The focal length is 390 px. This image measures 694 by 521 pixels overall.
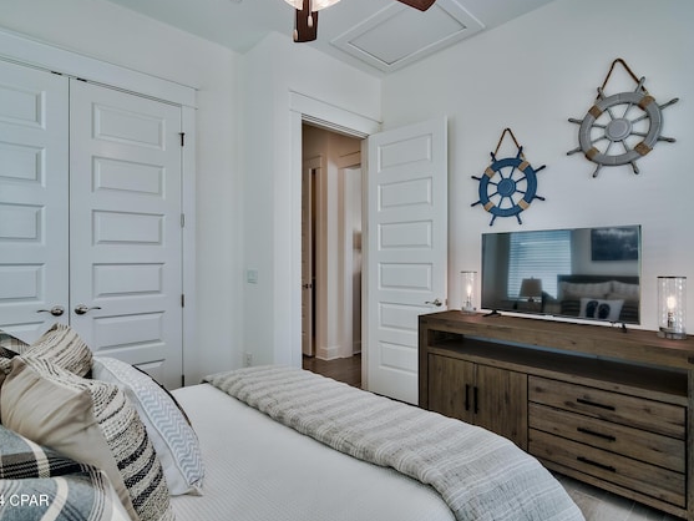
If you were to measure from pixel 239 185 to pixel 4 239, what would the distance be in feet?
5.19

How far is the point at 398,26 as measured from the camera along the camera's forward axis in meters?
2.89

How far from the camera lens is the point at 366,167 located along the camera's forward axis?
3.72 metres

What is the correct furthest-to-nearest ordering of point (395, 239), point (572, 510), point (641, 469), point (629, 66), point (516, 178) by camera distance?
point (395, 239) > point (516, 178) > point (629, 66) > point (641, 469) > point (572, 510)

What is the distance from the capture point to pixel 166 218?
2950 millimetres

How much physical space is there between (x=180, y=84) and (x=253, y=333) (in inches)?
80.1

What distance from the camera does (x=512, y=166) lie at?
2.85 meters

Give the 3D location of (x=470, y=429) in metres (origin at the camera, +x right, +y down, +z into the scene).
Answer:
(0.42, 0.58, 1.31)

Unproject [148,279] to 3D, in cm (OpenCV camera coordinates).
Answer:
(-145, 14, 288)

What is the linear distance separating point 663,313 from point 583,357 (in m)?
0.55

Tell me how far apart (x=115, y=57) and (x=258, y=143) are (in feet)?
3.58

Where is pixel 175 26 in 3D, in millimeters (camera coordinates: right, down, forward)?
(-1313, -1788, 2976)

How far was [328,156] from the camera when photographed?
4.77 meters

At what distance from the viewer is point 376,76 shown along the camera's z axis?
3698mm

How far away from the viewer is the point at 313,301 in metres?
5.01

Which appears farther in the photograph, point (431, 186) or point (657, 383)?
point (431, 186)

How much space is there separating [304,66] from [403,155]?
109cm

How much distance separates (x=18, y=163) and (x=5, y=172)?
8cm

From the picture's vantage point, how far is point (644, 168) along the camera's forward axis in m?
2.26

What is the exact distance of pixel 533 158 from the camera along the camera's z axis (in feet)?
9.01

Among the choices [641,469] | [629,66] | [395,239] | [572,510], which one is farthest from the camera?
[395,239]

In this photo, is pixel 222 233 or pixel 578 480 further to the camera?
pixel 222 233

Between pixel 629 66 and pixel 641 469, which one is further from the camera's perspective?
pixel 629 66
